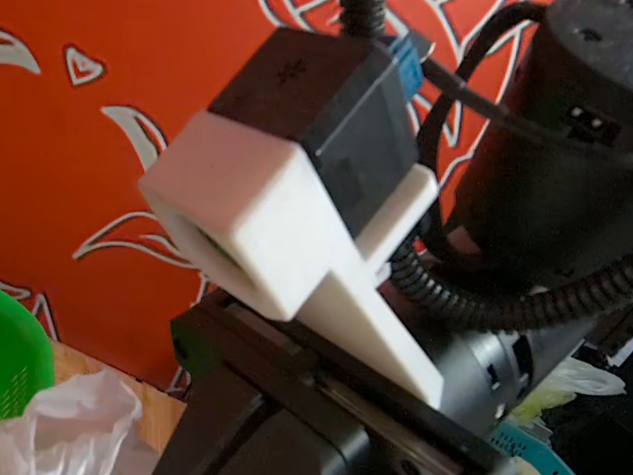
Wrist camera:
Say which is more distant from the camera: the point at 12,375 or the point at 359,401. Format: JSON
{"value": "point at 12,375"}
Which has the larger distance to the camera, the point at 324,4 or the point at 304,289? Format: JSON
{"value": "point at 324,4"}
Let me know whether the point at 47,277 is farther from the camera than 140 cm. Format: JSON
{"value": false}
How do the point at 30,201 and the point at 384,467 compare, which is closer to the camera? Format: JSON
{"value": "point at 384,467"}
